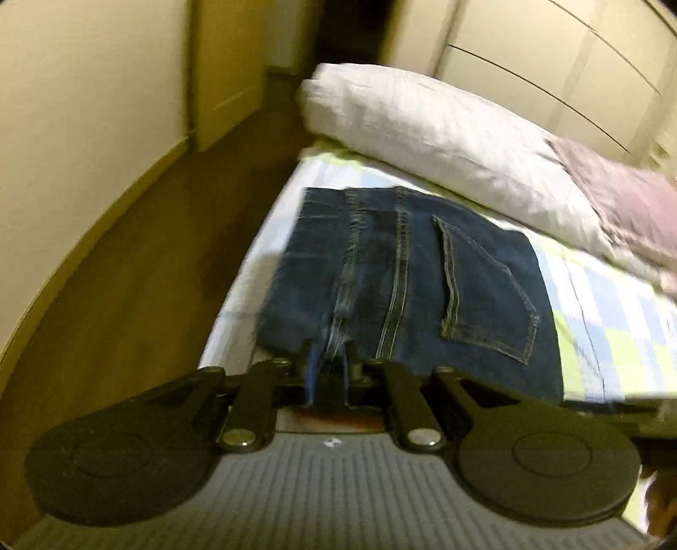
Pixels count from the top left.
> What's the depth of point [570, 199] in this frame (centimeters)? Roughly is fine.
58
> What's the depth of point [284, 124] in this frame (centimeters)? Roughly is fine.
163
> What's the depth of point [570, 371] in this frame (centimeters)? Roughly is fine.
38
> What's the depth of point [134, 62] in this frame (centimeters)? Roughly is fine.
72
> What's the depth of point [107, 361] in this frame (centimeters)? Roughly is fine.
69
